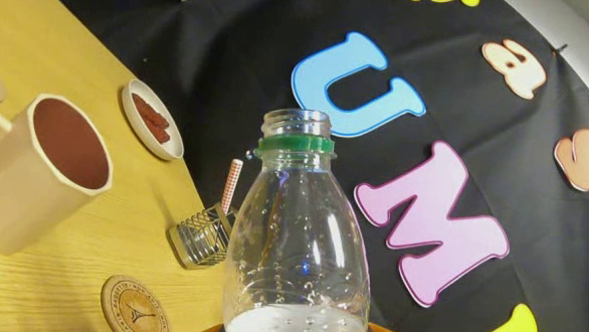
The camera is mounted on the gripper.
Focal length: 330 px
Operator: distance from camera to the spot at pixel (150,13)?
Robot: about 97.2 cm
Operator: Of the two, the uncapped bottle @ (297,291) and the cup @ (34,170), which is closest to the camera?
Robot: the uncapped bottle
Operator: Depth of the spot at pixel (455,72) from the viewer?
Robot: about 84.1 cm
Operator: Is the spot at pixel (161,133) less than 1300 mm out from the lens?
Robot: yes
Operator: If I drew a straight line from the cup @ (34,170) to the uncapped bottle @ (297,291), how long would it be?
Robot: about 15.2 cm
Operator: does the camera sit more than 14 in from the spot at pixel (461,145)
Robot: yes
